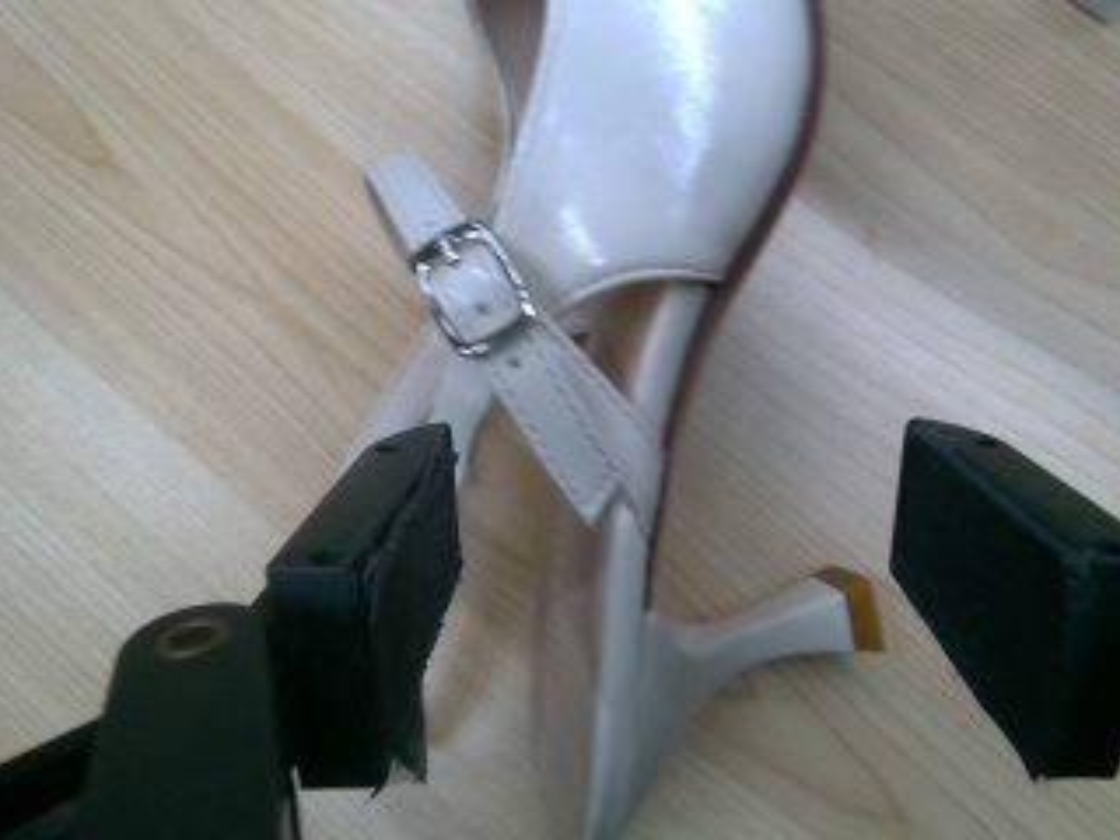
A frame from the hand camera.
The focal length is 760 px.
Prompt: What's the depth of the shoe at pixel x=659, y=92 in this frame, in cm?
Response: about 11.3 centimeters

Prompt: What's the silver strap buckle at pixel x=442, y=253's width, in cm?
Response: about 1.2 centimeters

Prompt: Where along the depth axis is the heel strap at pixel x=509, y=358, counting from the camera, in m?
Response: about 0.101 meters

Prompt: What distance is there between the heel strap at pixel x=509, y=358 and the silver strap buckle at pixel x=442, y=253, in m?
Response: about 0.016 meters

